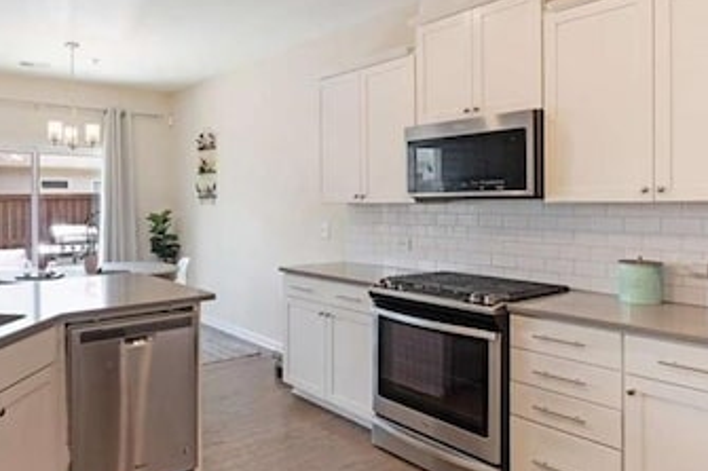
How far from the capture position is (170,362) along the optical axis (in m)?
2.72

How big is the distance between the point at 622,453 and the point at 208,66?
4749mm

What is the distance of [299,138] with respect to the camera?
5052 millimetres

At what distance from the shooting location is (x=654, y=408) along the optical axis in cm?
246

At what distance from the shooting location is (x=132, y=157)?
632 centimetres

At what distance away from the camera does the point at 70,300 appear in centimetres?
257

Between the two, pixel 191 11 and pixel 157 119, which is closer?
pixel 191 11

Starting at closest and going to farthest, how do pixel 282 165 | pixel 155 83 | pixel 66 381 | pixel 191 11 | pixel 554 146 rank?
pixel 66 381, pixel 554 146, pixel 191 11, pixel 282 165, pixel 155 83

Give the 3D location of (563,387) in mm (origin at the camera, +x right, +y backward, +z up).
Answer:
(862, -2706, -643)

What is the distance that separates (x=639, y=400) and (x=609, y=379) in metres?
0.12

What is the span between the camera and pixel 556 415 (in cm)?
273

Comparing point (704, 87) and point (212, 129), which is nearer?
point (704, 87)

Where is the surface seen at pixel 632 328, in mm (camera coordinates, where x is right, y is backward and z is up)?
(1040, -2464, -347)

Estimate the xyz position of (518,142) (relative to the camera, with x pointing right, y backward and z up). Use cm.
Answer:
(81, -309, 49)

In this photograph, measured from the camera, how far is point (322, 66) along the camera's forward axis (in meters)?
4.81

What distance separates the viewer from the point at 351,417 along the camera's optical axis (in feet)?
12.4

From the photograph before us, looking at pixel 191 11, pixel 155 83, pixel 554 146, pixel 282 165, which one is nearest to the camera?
pixel 554 146

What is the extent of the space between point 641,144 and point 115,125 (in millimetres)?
5344

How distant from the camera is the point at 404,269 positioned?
166 inches

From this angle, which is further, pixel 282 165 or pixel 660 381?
pixel 282 165

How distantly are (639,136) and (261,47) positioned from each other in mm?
3392

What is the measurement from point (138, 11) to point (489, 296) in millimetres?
3032

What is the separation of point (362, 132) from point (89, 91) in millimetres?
3766
